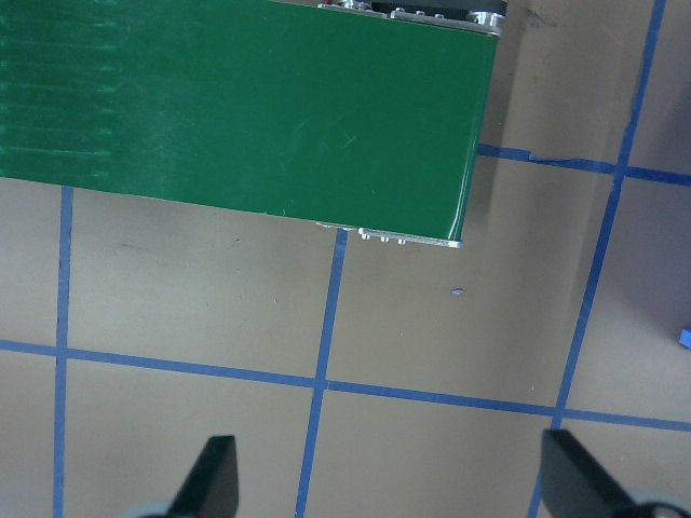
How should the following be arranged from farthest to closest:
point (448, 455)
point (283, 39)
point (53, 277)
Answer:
point (448, 455) → point (53, 277) → point (283, 39)

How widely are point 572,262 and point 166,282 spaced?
1.227 feet

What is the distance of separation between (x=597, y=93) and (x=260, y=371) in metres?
0.394

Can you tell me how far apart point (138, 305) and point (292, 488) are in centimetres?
23.7

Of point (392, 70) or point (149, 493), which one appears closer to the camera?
point (392, 70)

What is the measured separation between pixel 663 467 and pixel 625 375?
11.7 cm

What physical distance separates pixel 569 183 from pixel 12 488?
24.29 inches

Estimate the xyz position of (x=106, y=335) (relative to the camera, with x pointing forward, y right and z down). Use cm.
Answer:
(46.6, -23.0, 7.4)

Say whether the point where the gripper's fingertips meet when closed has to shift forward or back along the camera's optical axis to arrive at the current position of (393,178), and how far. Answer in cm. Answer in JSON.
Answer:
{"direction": "forward", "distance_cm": 21.3}

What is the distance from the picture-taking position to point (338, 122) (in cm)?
36.3

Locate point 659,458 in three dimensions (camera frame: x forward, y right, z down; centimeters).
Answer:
(50.7, 31.4, 20.7)

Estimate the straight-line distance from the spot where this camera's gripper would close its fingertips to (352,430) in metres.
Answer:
0.351

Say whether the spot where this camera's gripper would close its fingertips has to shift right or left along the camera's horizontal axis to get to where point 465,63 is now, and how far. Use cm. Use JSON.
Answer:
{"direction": "right", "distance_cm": 7.1}

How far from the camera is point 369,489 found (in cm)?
50.7

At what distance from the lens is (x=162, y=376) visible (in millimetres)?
476

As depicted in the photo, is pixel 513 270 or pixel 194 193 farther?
pixel 513 270

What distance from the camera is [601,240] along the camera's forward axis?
0.457 m

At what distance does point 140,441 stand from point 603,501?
1.575 feet

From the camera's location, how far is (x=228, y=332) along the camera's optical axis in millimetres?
468

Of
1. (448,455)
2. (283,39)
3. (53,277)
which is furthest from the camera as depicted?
(448,455)

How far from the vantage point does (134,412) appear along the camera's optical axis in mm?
483

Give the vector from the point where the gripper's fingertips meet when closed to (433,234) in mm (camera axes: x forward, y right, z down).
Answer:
(222, 51, -76)

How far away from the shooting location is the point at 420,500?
1.675 ft

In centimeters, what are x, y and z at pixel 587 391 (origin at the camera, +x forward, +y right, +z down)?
(48.9, 23.1, 13.3)

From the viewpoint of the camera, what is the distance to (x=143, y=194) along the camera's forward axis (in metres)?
0.368

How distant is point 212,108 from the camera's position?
35.9 cm
